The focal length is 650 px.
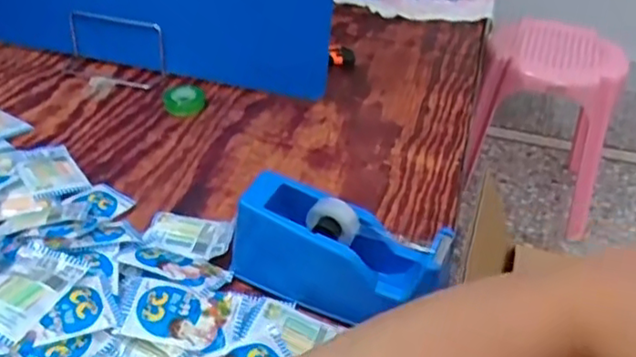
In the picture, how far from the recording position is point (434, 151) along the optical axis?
85.6 cm

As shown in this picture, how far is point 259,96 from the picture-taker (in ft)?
3.179

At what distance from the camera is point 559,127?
7.244 feet

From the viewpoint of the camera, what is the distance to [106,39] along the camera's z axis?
1.014m

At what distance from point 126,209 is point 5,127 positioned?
24.6 centimetres

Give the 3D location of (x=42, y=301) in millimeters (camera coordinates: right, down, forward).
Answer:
(-233, 104, 552)

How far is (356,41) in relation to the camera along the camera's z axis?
115.5 centimetres

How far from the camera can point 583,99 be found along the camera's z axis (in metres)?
1.623

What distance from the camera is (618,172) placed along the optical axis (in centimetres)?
203.7

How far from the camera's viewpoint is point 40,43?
1.036 metres

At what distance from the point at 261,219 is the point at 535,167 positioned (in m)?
1.618

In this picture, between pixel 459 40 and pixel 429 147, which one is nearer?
pixel 429 147

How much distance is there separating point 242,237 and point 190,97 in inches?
14.00

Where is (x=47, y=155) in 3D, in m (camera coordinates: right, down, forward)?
(-0.334, -0.029, 0.808)

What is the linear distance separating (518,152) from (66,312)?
1788 mm

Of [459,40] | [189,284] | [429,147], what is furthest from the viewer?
[459,40]

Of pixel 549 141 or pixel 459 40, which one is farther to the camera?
pixel 549 141

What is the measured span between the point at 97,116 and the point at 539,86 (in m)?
1.097

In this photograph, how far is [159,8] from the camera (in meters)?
1.037

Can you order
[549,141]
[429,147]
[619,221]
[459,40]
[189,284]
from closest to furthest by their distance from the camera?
[189,284] → [429,147] → [459,40] → [619,221] → [549,141]

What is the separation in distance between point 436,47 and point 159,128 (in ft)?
1.797

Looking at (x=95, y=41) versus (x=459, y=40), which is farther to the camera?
(x=459, y=40)

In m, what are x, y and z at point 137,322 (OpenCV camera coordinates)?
(-0.154, 0.123, 0.555)
